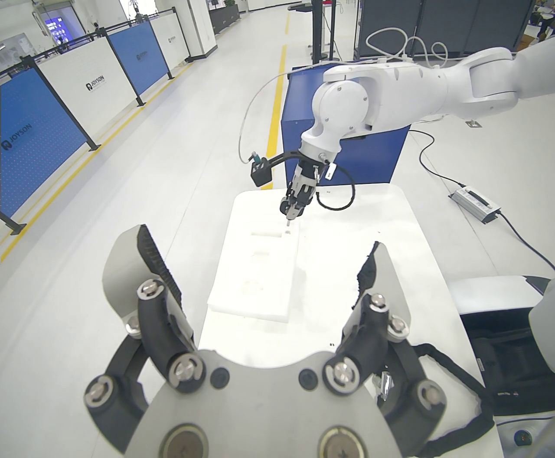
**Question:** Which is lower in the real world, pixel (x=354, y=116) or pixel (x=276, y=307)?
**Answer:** Pixel (x=276, y=307) is lower.

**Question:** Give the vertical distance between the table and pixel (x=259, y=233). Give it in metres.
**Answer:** It's 0.022 m up.

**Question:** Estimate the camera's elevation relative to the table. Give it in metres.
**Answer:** It's 0.517 m up.

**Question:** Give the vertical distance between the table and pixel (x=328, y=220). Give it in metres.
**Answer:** Its height is 0.000 m.

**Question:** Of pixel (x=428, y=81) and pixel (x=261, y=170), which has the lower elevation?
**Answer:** It's pixel (x=261, y=170).

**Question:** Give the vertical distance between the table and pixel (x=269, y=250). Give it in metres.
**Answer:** Its height is 0.031 m.

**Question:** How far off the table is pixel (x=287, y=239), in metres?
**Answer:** It's 0.029 m up.

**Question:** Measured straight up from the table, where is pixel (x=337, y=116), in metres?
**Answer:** Its height is 0.361 m.

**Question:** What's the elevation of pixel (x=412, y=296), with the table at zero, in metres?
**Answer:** Its height is 0.000 m.

